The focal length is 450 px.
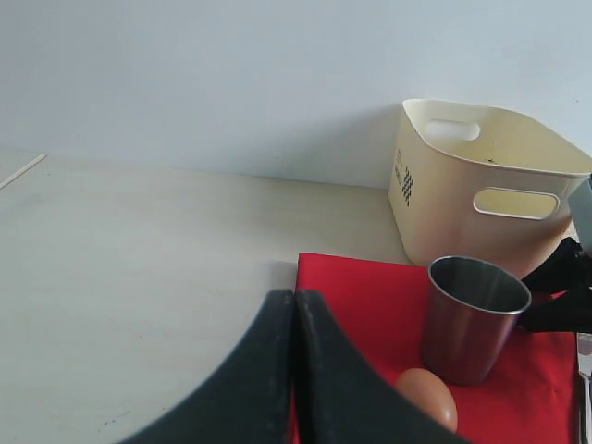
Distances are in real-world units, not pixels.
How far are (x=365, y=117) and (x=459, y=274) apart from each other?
1.063ft

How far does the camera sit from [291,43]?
61.3cm

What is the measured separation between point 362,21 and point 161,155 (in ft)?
1.143

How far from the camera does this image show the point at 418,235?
1.678 feet

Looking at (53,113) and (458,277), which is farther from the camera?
(53,113)

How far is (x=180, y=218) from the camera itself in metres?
0.569

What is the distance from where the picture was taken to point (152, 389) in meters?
0.343

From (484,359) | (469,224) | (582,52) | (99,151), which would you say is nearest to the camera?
(484,359)

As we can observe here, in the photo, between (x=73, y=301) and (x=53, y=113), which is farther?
(x=53, y=113)

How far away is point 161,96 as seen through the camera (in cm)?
65.5

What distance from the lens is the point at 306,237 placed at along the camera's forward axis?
55.6 centimetres

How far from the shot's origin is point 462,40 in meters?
0.606

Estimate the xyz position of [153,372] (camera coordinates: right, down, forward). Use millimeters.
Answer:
(-110, 133, 357)

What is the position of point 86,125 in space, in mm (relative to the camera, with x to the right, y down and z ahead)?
(-308, -113, 681)

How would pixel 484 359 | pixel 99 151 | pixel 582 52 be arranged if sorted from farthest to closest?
pixel 99 151 → pixel 582 52 → pixel 484 359

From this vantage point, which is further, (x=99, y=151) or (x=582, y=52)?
(x=99, y=151)

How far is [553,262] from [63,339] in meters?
0.423

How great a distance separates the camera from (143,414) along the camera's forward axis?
323mm

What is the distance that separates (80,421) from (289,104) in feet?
1.528

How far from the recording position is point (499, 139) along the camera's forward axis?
0.656 meters

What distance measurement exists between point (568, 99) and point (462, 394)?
482 millimetres

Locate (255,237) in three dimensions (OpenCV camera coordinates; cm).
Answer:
(-4.6, 4.3, 54.5)

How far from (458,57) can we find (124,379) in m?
0.550
